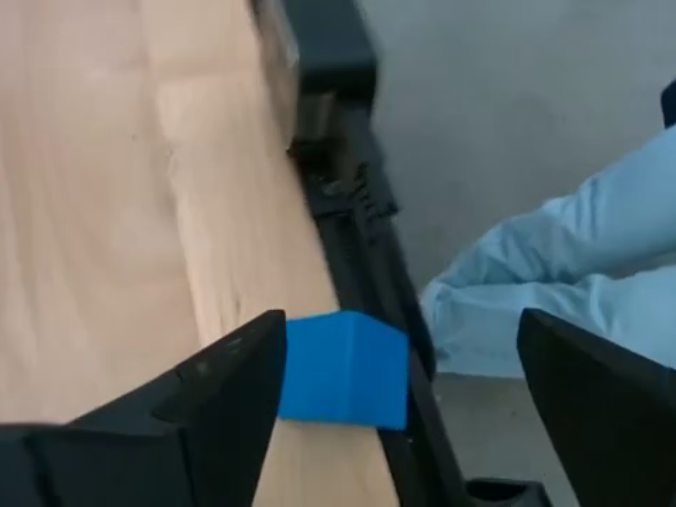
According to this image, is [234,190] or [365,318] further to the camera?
[234,190]

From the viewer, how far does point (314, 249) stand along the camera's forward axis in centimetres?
15.7

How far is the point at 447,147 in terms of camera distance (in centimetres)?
107.1

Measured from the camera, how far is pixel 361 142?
129mm

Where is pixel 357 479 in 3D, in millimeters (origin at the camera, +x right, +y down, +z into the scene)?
(5, 64, 129)

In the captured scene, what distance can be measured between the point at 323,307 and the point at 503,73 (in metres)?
1.223

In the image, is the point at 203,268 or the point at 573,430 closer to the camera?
the point at 573,430

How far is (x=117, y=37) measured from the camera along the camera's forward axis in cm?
19.1

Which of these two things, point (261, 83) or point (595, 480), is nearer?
point (595, 480)

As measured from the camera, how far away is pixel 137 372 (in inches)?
5.43

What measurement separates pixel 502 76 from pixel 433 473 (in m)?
1.240

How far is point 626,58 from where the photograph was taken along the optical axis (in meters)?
1.250

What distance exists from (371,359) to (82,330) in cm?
8.9

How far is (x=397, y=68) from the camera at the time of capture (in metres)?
1.155

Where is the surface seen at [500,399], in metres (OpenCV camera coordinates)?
(0.307, 0.276, 0.845)

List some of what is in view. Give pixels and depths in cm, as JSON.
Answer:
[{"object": "desk", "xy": [58, 211], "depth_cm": 15.8}, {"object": "blue block", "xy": [347, 369], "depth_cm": 12.2}]

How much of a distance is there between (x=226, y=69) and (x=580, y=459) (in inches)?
7.05

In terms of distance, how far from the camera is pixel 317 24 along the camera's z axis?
127 mm
